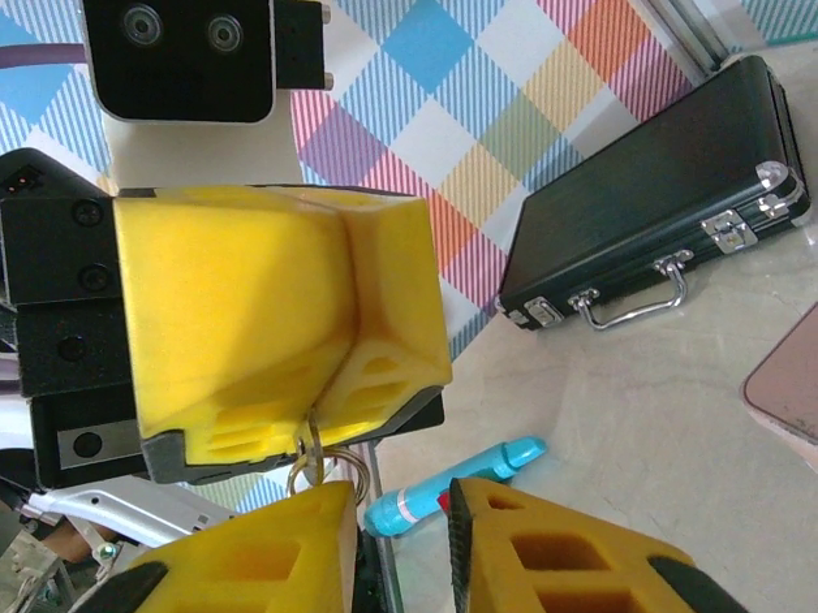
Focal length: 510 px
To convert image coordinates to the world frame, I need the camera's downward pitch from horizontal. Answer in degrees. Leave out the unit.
20
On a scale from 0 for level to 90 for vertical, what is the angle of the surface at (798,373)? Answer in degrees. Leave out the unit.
0
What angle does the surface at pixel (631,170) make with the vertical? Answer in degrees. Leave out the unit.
89
